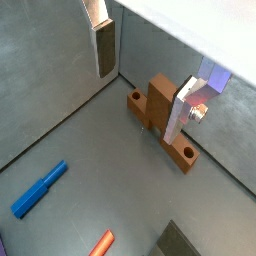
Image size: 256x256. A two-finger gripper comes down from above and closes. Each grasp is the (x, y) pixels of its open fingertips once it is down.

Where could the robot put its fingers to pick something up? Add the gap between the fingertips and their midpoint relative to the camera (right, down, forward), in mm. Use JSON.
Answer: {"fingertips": [[46, 172], [47, 200]], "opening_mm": 42, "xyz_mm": [-145, 79, 291]}

